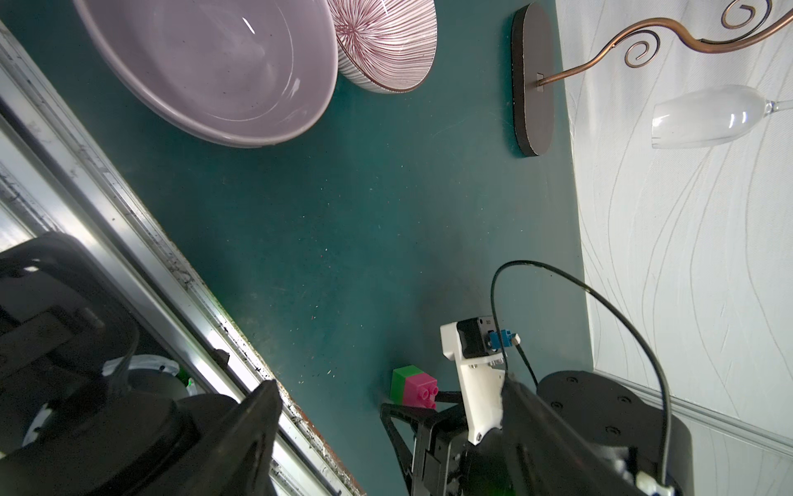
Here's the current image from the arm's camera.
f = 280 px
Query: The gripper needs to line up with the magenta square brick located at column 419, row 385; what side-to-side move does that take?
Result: 2.7 cm to the right
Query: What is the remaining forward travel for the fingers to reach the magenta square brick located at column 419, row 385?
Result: roughly 12.8 cm
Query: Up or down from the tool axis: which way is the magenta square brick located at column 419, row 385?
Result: down
